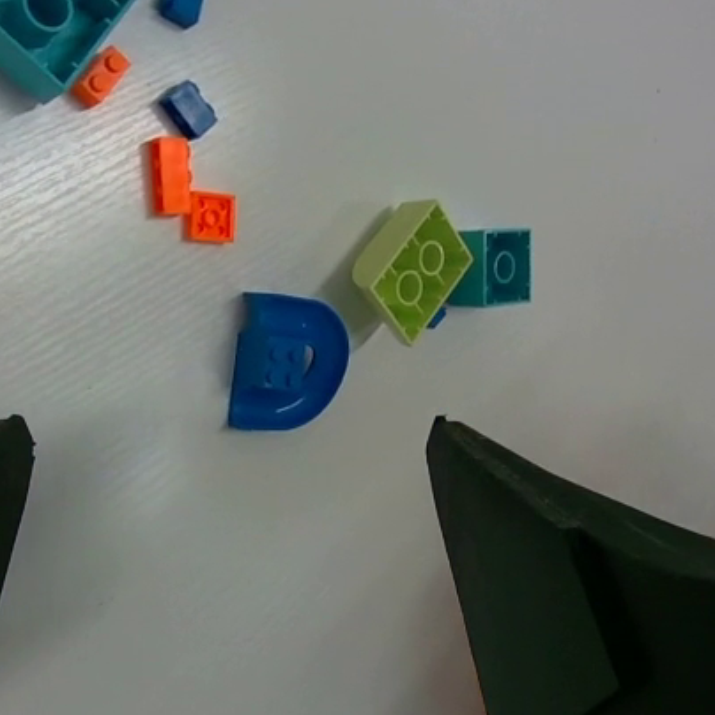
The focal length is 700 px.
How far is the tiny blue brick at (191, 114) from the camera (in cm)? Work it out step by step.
Physical size ≈ 1.6 cm
Edges: (174, 89), (204, 132)
Apparent size = √((204 − 174)² + (132 − 89)²) = 52 px
Distance from the camera = focal length × physical size / apparent size = 700 × 1.6 / 52 = 21.5 cm
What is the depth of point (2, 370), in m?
0.201
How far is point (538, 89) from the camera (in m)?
0.323
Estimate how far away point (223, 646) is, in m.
0.253
